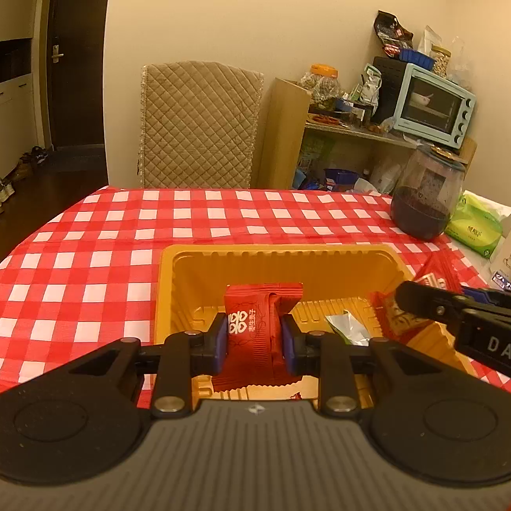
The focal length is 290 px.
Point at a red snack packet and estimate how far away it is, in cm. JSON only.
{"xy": [259, 334], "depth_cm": 13.5}
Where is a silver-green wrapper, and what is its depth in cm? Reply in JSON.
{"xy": [347, 328], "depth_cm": 28.0}
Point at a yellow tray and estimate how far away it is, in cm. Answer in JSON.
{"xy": [283, 253], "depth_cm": 30.5}
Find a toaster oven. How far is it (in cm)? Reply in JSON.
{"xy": [434, 103], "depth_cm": 98.2}
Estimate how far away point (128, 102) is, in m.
1.041
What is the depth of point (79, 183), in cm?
198.3
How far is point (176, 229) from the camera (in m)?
0.411
